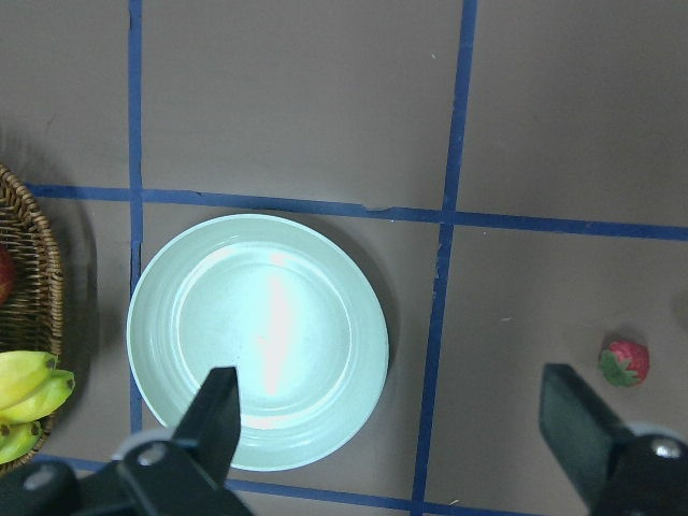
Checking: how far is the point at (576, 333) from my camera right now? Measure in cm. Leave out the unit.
37.6
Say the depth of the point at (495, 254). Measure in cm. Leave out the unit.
37.1
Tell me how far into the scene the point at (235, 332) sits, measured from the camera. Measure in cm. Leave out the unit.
39.3
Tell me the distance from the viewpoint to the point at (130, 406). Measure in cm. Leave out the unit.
42.0
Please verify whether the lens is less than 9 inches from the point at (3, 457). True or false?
false
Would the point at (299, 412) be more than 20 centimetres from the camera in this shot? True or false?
true
